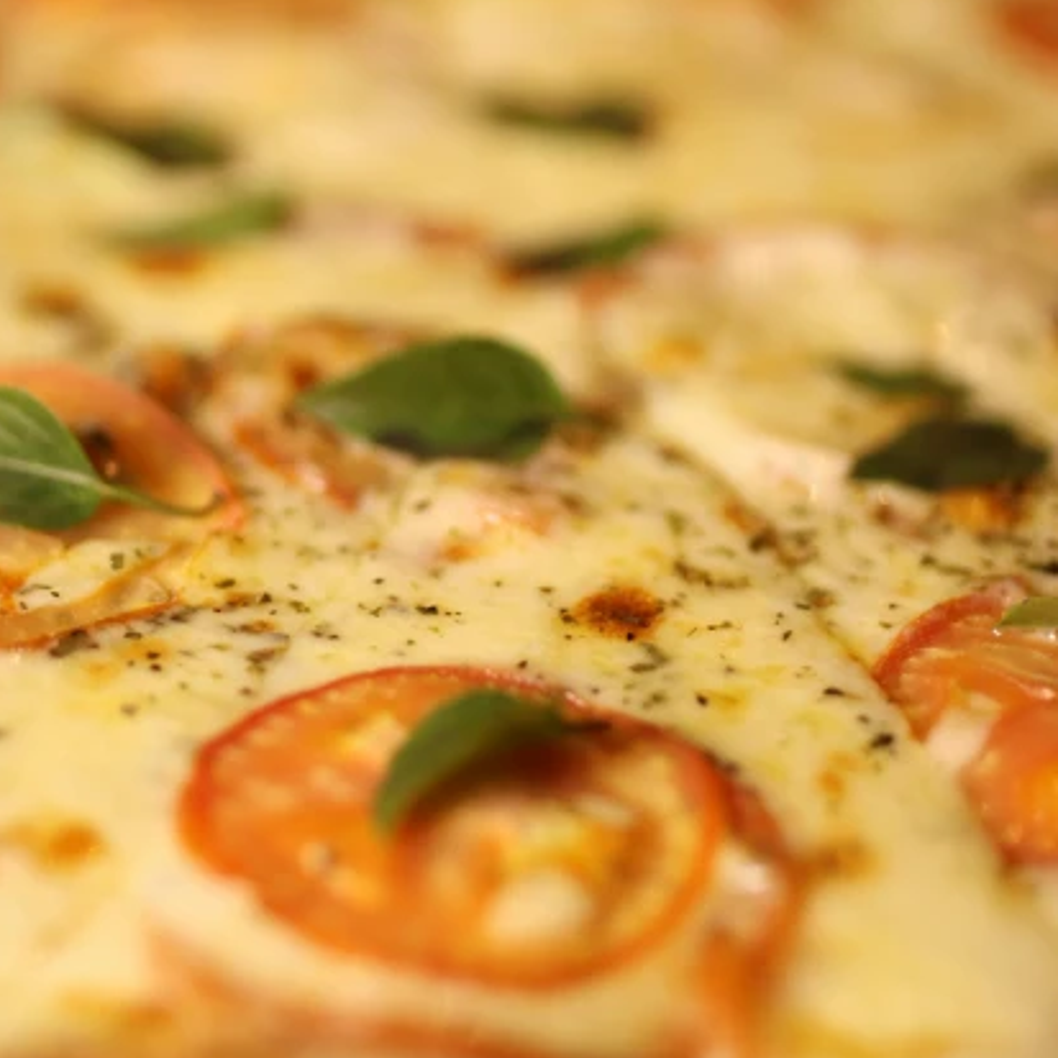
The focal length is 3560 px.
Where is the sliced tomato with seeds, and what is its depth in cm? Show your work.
Pixel: (488, 838)
Endpoints: (185, 792), (790, 890)
Apparent size = √((790 - 185)² + (890 - 792)²) = 613 px
Physical size ≈ 6.5 cm
Distance from the camera = focal length × physical size / apparent size = 3560 × 6.5 / 613 = 37.7 cm
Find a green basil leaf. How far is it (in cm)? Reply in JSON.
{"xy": [1, 457], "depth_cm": 43.3}
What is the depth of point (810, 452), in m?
0.460
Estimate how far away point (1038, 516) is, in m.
0.453
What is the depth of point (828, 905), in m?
0.376
